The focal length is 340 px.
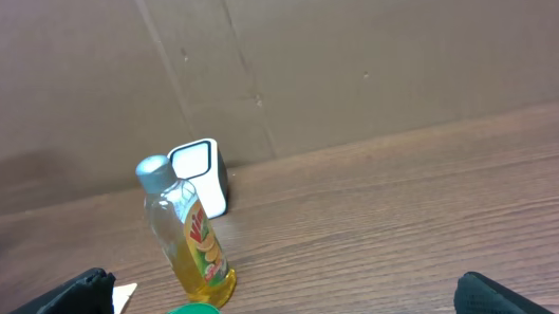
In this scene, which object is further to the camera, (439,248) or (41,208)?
(41,208)

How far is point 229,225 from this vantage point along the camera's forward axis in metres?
0.493

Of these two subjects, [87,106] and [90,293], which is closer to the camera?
[90,293]

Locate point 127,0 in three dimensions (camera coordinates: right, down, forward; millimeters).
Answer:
(-251, -259, 577)

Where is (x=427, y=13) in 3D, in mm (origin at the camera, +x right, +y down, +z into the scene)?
(225, -218, 512)

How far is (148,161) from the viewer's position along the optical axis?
12.19 inches

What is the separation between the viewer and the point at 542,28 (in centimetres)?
49.5

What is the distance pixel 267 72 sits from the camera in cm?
59.2

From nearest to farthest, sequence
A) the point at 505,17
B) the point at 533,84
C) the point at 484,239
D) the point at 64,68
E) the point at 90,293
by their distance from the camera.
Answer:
the point at 90,293, the point at 484,239, the point at 505,17, the point at 533,84, the point at 64,68

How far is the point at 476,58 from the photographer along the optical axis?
1.732 feet

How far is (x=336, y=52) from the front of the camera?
55.9cm

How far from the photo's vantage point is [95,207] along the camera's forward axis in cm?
70.8

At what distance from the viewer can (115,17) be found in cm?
59.2

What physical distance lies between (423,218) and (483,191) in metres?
0.082

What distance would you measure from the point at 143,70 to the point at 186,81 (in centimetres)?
8.1

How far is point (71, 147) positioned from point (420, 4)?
2.346 feet

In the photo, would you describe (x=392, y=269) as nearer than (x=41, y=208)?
Yes

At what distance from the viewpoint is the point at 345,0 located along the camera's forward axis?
0.523m

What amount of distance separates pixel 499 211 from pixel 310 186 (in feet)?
0.835

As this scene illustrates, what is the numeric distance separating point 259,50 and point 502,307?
0.554 m

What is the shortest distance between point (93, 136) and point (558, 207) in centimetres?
76.7

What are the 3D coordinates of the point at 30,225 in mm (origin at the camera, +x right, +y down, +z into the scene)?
(-518, 143, 725)

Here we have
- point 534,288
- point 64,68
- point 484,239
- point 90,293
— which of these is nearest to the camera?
point 90,293
